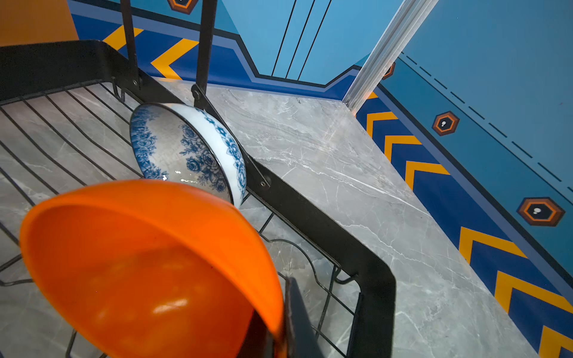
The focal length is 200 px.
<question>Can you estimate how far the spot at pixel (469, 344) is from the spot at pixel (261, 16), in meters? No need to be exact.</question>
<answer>around 0.55 m</answer>
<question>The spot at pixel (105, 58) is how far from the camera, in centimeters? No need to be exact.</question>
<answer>around 25 cm</answer>
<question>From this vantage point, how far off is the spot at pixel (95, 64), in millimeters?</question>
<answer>around 245 mm</answer>
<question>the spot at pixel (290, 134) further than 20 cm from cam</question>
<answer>yes</answer>
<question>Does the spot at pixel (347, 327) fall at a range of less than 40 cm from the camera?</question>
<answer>yes</answer>
